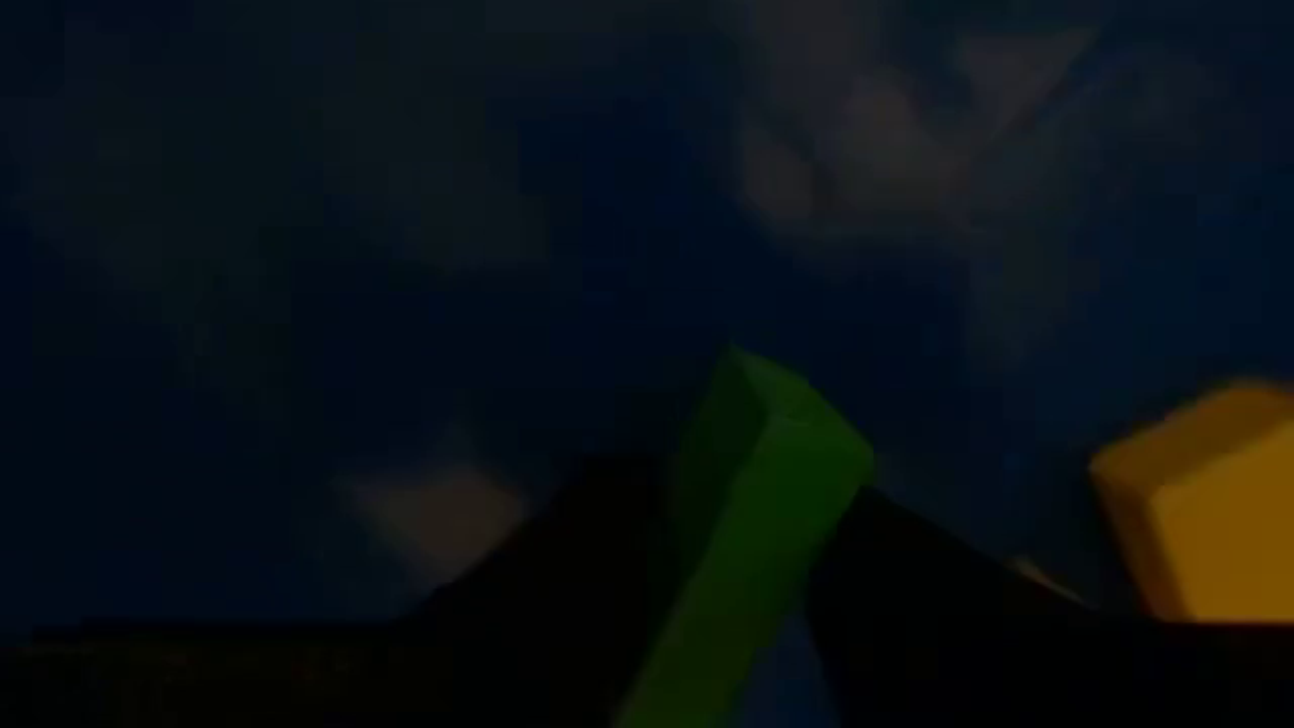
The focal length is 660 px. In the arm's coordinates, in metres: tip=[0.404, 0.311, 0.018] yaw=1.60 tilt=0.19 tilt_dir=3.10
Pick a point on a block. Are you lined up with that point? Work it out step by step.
Block: pixel (738, 528)
Going straight down, the gripper lands at: (711, 484)
Error right in the picture: about 0.001 m
Error up in the picture: about 0.003 m
Picture right, in the arm's axes = (cos(yaw), sin(yaw)) = (cos(1.60), sin(1.60)) = (-0.029, 1.000)
Picture up, in the arm's axes = (-sin(yaw), cos(yaw)) = (-1.000, -0.029)
Move = error right * picture right + error up * picture up = 0.001 * (-0.029, 1.000) + 0.003 * (-1.000, -0.029) = (-0.003, 0.001) m
New position = tip + move = (0.404, 0.311) + (-0.003, 0.001) = (0.401, 0.312) m
Distance to move = sqrt((-0.003)^2 + 0.001^2) = 0.003 m
Lined up (within 0.02 m)? 0.003 < 0.02, so yes
